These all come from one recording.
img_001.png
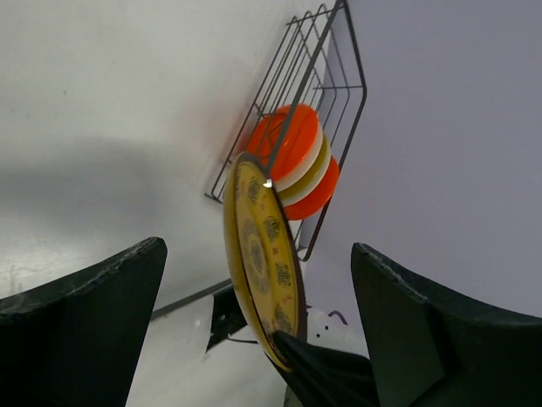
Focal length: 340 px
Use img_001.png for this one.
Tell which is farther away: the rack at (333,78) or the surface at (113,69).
The rack at (333,78).

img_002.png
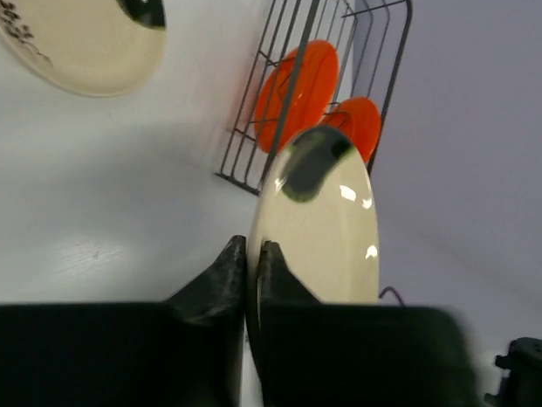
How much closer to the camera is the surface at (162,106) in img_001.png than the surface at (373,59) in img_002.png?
26 centimetres.

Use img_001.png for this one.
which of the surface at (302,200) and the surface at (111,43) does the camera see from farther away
The surface at (302,200).

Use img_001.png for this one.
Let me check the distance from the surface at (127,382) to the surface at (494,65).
82 centimetres.

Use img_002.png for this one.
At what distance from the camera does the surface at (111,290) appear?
36 centimetres.

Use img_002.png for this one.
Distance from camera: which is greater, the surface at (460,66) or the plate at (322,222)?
The surface at (460,66).

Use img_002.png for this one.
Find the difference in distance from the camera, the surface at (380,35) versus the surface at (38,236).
37 centimetres.

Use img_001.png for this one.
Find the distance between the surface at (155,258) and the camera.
14 centimetres.

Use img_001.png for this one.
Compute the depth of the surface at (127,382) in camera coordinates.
11 centimetres.

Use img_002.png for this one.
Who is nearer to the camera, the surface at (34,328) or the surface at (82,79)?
The surface at (34,328).

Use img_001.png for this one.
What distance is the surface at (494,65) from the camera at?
68 centimetres.

